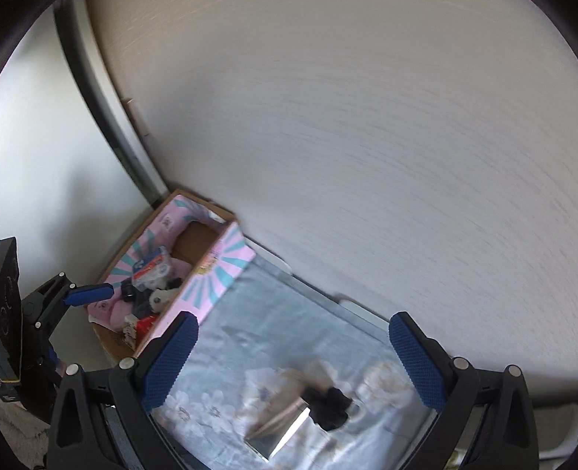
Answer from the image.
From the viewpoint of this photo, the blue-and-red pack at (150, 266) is 360 millimetres away.
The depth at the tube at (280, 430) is 270 millimetres.
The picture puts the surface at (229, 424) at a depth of 278 millimetres.
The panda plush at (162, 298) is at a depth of 337 millimetres.
